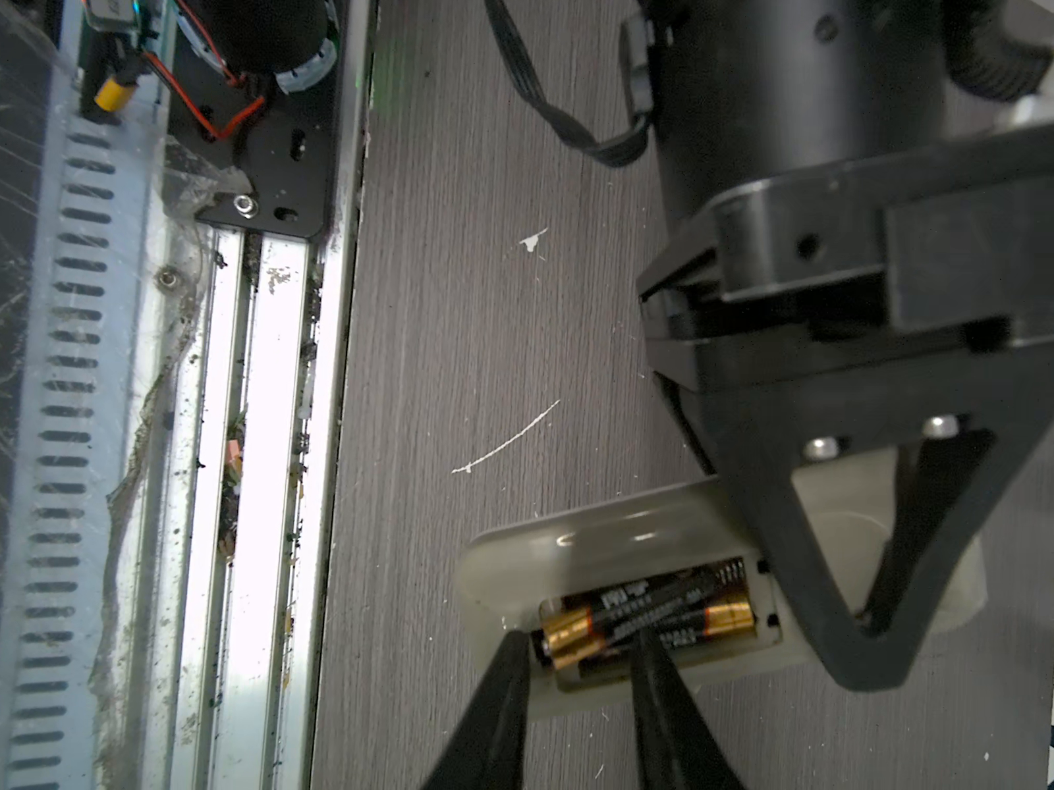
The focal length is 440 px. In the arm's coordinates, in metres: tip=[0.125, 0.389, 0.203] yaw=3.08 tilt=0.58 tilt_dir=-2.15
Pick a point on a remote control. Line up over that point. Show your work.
Remote control: at (630, 540)
Going straight down, the gripper lands at: (566, 631)
Offset right in the picture: about 0.016 m
Offset up in the picture: about 0.019 m
Picture right, in the arm's axes = (cos(yaw), sin(yaw)) = (cos(3.08), sin(3.08)) = (-0.998, 0.062)
Picture up, in the arm's axes = (-sin(yaw), cos(yaw)) = (-0.062, -0.998)
Move = offset right * picture right + offset up * picture up = 0.016 * (-0.998, 0.062) + 0.019 * (-0.062, -0.998) = (-0.017, -0.018) m
New position = tip + move = (0.125, 0.389) + (-0.017, -0.018) = (0.108, 0.371) m
Length of the move = sqrt((-0.017)^2 + (-0.018)^2) = 0.025 m
Lined up already (within 0.02 m)? 0.025 >= 0.02, so no
